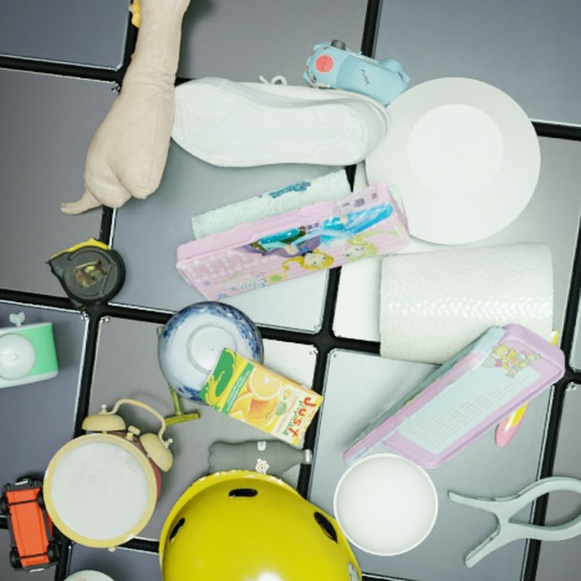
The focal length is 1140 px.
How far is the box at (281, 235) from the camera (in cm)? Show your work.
Edges: (182, 278), (403, 211)
True span across the view ≈ 23.5 cm
Span in the image = sqrt((403 - 182)^2 + (278 - 211)^2) = 231 px
Distance from the camera = focal length * true span / span in the image = 1140 * 23.5 / 231 = 116.0 cm
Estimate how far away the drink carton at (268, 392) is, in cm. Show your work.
Edges: (211, 373), (313, 420)
True span across the view ≈ 11.6 cm
Span in the image = sqrt((313 - 211)^2 + (420 - 373)^2) = 112 px
Distance from the camera = focal length * true span / span in the image = 1140 * 11.6 / 112 = 118.1 cm
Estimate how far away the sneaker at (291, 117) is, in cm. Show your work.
Edges: (172, 117), (382, 138)
True span across the view ≈ 21.6 cm
Span in the image = sqrt((382 - 172)^2 + (138 - 117)^2) = 211 px
Distance from the camera = focal length * true span / span in the image = 1140 * 21.6 / 211 = 116.7 cm
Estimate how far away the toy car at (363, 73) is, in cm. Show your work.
Edges: (308, 58), (409, 86)
True span across the view ≈ 10.9 cm
Span in the image = sqrt((409 - 308)^2 + (86 - 58)^2) = 105 px
Distance from the camera = focal length * true span / span in the image = 1140 * 10.9 / 105 = 118.3 cm
